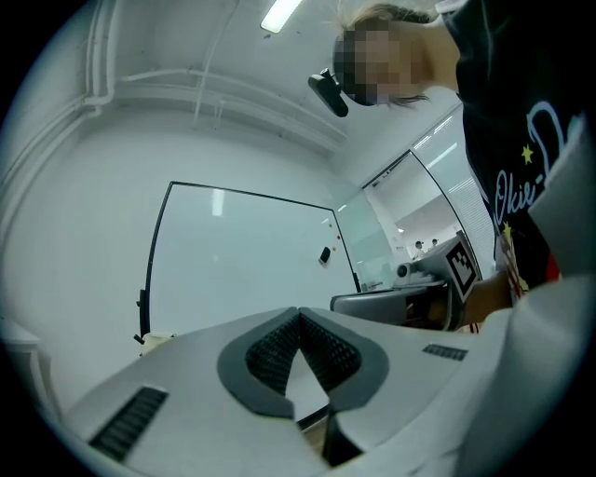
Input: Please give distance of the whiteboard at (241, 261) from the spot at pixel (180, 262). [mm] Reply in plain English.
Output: The distance separating the whiteboard at (241, 261) and the spot at pixel (180, 262) is roughly 244 millimetres.
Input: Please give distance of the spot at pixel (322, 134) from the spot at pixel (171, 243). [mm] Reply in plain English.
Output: The distance separating the spot at pixel (322, 134) and the spot at pixel (171, 243) is roughly 2226 millimetres.
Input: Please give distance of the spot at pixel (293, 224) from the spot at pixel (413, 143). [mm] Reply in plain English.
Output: The distance separating the spot at pixel (293, 224) and the spot at pixel (413, 143) is roughly 1716 millimetres.
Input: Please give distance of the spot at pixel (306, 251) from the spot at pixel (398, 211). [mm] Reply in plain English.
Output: The distance separating the spot at pixel (306, 251) and the spot at pixel (398, 211) is roughly 2358 millimetres.
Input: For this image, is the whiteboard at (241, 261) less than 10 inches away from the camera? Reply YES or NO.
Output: NO
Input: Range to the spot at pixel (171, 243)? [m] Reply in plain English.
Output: The spot at pixel (171, 243) appears at a camera distance of 0.439 metres.
